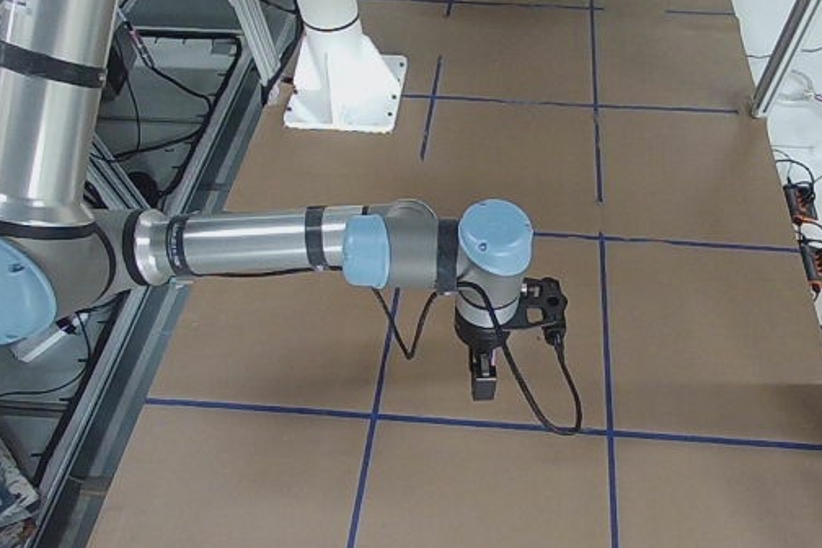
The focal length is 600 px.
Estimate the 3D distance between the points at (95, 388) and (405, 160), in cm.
125.5
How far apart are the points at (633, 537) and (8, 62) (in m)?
0.965
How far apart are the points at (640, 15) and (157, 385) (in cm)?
148.9
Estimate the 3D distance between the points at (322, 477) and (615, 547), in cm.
47.0
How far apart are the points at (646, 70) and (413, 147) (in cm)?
64.2
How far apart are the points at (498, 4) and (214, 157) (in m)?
1.378
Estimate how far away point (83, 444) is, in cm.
175.6
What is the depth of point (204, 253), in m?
0.719
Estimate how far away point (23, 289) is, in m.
0.556
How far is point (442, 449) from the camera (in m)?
0.989
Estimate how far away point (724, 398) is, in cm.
104.2
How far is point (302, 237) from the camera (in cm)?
72.4
